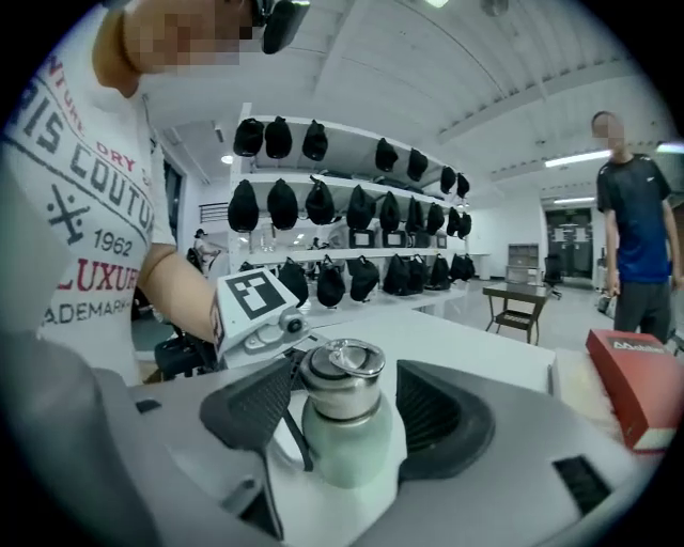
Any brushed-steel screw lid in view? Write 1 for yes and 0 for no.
1
